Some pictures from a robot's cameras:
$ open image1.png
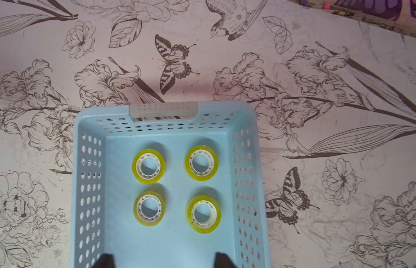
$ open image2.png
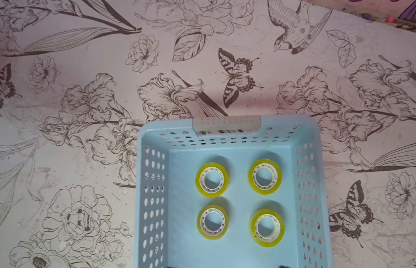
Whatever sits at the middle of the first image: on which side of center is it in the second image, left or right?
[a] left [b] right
b
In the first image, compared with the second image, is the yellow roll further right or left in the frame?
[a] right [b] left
b
